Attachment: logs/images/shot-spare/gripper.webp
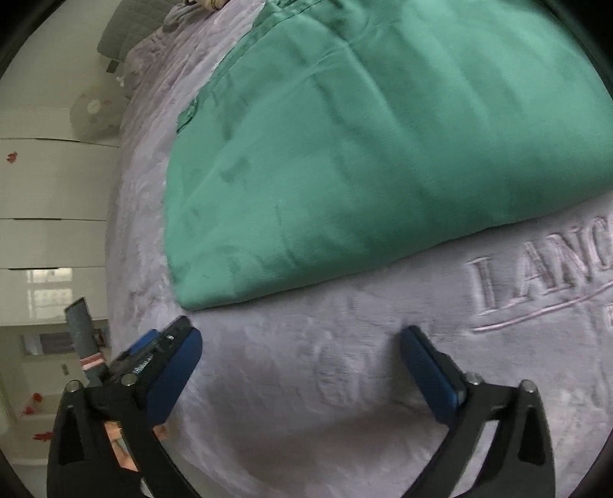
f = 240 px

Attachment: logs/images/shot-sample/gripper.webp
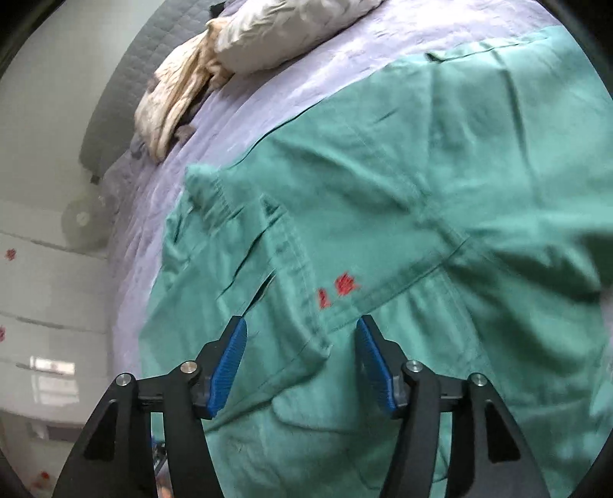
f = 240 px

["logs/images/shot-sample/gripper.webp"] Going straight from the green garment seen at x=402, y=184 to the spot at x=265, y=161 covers 125 millimetres.
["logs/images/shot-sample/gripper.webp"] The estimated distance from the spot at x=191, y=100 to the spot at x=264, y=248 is 514 millimetres.
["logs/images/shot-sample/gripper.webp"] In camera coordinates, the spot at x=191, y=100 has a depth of 435 millimetres.
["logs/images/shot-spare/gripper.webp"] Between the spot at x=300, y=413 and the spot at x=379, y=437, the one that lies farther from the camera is the spot at x=300, y=413.
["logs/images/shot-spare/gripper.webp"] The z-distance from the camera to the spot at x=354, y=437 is 127 millimetres.
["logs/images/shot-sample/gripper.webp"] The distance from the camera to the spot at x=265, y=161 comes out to 197 millimetres.
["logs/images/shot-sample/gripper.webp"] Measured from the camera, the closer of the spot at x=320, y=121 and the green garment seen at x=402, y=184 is the green garment seen at x=402, y=184.
